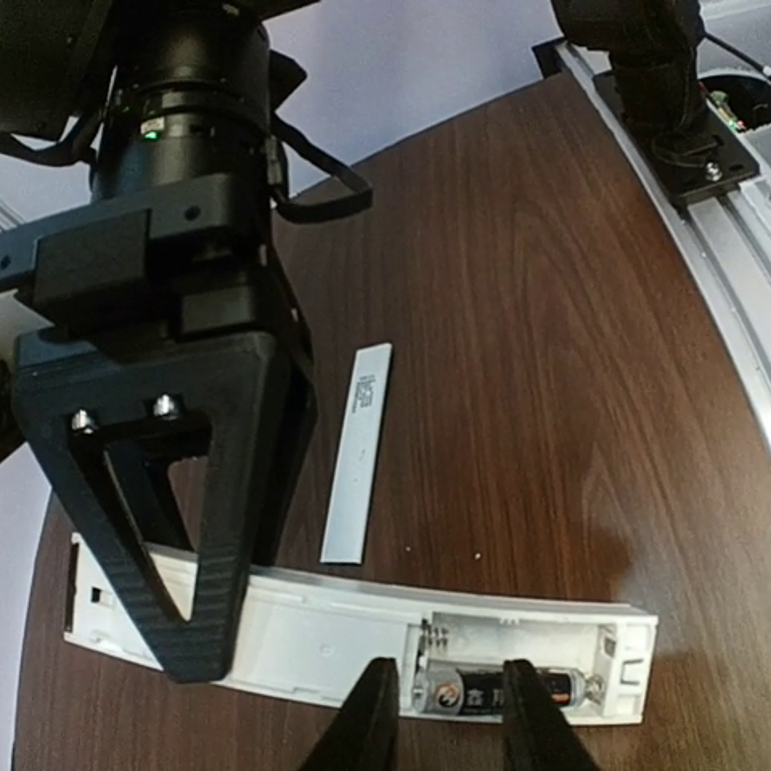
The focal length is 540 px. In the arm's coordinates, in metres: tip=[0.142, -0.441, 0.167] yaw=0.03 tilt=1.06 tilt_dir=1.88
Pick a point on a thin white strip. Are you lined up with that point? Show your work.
Thin white strip: pixel (363, 408)
Going straight down, the gripper lands at: (496, 687)
Offset right in the image ≈ -0.136 m
Offset up in the image ≈ 0.181 m
Image right, in the arm's axes = (cos(yaw), sin(yaw)) = (cos(0.03), sin(0.03)) = (1.000, 0.030)
Image up, in the arm's axes = (-sin(yaw), cos(yaw)) = (-0.030, 1.000)
Move = offset right × image right + offset up × image up = -0.136 × (1.000, 0.030) + 0.181 × (-0.030, 1.000) = (-0.141, 0.177) m
New position = tip + move = (0.142, -0.441) + (-0.141, 0.177) = (0.001, -0.264) m
Distance to move = √((-0.141)² + 0.177²) = 0.226 m
Lined up (within 0.02 m)? 0.226 ≥ 0.02, so no
